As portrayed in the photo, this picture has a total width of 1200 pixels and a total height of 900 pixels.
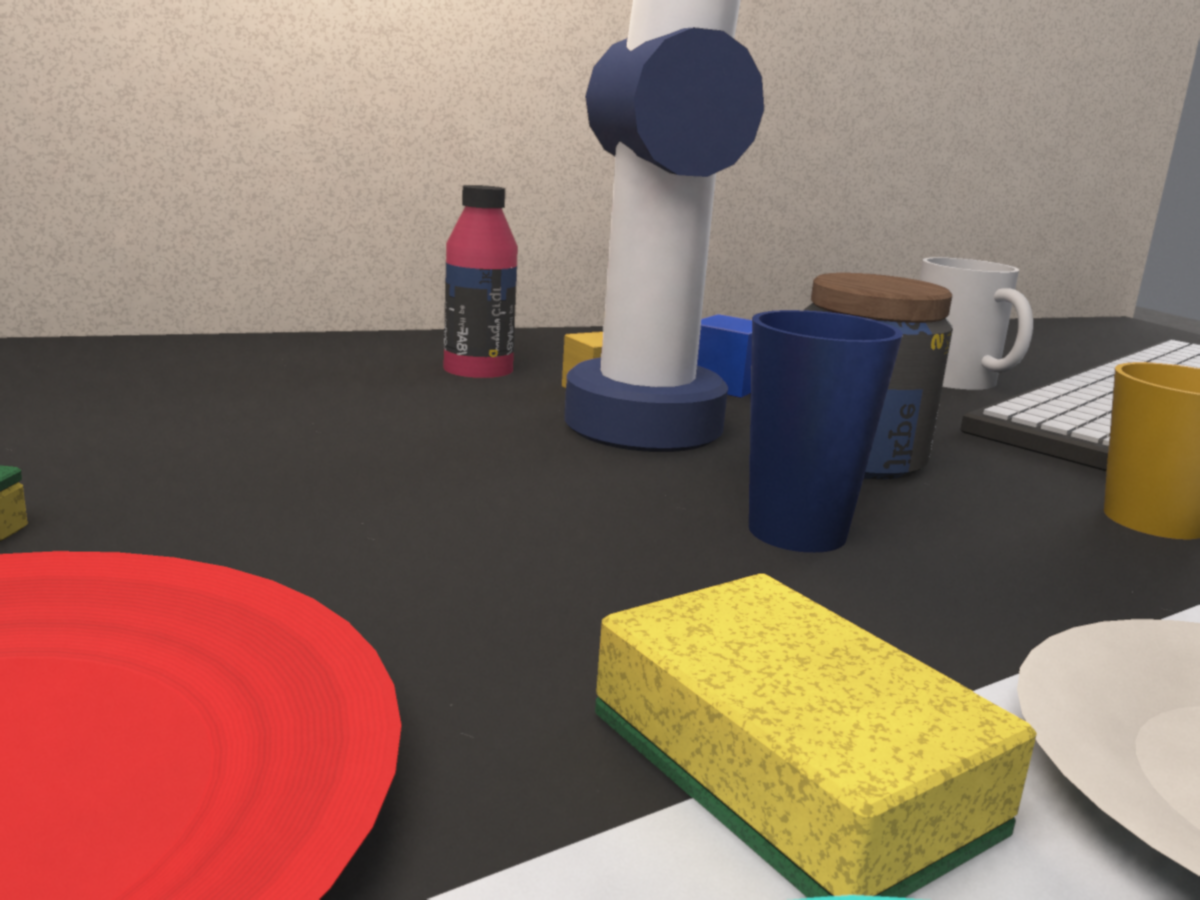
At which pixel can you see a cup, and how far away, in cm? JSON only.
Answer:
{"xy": [813, 422], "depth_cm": 44.6}

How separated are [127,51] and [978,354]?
26.01 inches

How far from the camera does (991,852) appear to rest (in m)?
0.282

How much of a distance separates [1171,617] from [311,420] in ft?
1.504

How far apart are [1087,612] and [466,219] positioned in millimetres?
463

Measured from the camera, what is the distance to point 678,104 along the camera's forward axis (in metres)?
0.536

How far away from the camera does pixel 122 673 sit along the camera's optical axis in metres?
0.329

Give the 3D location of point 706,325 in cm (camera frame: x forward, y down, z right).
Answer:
(72.4, -8.8, 7.6)

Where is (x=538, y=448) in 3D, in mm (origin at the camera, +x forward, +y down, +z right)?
(587, -1, -35)

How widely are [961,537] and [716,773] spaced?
0.877 feet

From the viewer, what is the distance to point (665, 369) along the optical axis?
59.8cm

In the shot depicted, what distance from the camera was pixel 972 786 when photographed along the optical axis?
265mm

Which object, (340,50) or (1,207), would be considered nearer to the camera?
(1,207)

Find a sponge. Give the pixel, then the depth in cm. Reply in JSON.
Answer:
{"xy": [813, 737], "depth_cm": 26.6}

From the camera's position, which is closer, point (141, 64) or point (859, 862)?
point (859, 862)

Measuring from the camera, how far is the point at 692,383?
61.3 cm

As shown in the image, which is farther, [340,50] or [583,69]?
[583,69]

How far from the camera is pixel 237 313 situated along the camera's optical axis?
0.801m

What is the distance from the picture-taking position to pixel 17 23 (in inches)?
27.02
